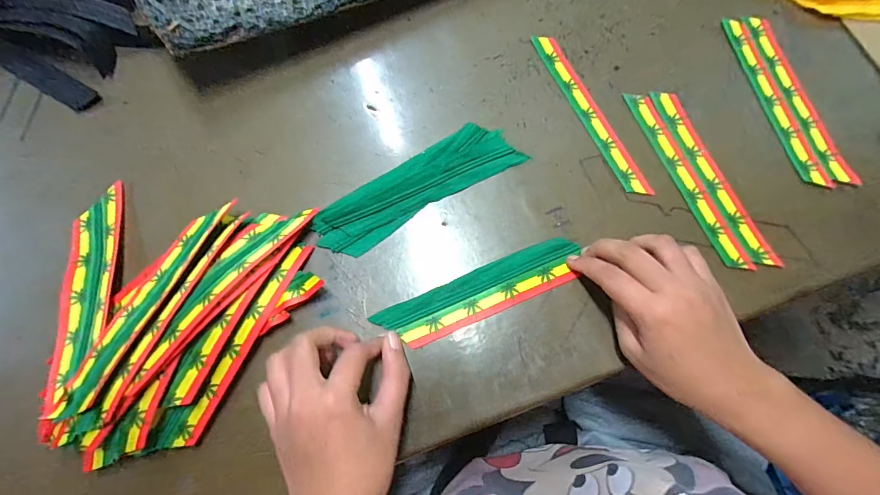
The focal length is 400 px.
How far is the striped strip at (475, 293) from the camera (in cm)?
32.3
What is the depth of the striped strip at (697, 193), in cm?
34.0
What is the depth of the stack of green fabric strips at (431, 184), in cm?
34.2
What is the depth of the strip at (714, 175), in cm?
34.2
